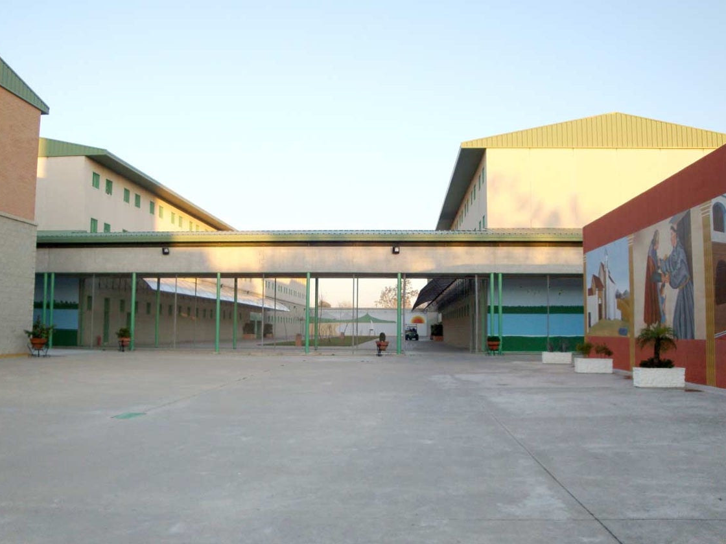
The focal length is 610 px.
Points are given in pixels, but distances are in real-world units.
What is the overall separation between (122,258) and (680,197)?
24.8m

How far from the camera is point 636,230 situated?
17.8m

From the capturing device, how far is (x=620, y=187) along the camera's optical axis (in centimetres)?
3586

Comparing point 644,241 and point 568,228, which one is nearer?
point 644,241

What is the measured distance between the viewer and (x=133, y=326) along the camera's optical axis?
3221 centimetres

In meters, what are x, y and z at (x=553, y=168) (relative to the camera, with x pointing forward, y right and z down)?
(36.10, 11.21, -6.11)

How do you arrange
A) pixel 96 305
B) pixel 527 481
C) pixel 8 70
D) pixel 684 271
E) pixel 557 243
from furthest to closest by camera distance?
pixel 96 305
pixel 557 243
pixel 8 70
pixel 684 271
pixel 527 481

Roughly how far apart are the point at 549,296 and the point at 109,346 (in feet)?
76.6

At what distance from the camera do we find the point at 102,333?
113 ft

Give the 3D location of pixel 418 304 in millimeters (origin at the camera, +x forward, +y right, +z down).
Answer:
(59080, 5331, 3149)

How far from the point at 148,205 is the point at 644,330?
38925mm

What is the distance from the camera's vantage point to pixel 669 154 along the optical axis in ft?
120

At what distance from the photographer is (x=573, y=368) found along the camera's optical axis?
2052 cm

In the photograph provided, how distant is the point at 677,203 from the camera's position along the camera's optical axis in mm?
15267

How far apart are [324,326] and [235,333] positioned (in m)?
10.3

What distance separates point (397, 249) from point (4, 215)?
52.5ft

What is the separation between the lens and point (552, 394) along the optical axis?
12.7 meters

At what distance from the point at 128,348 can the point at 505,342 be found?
18.8m

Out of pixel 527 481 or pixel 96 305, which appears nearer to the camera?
pixel 527 481

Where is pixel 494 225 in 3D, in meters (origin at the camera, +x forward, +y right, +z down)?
(35.12, 7.50, -2.69)

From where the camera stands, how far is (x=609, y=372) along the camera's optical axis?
18289mm

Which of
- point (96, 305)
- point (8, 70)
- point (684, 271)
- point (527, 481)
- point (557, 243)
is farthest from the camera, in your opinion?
point (96, 305)
